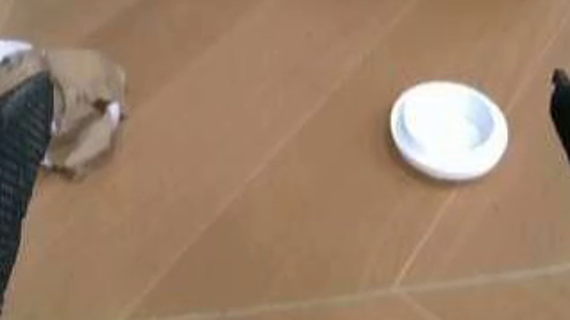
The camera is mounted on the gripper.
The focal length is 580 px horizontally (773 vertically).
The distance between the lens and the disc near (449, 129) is 49.0cm.
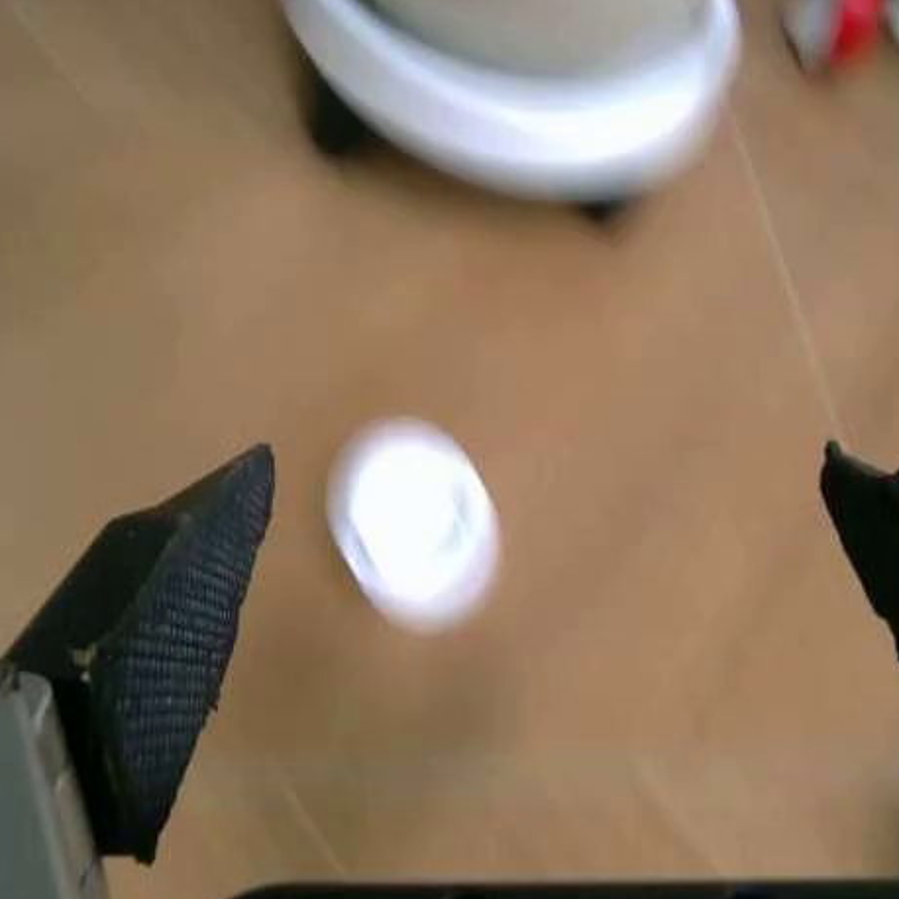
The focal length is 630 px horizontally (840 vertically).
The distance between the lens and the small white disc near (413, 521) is 38.2cm.
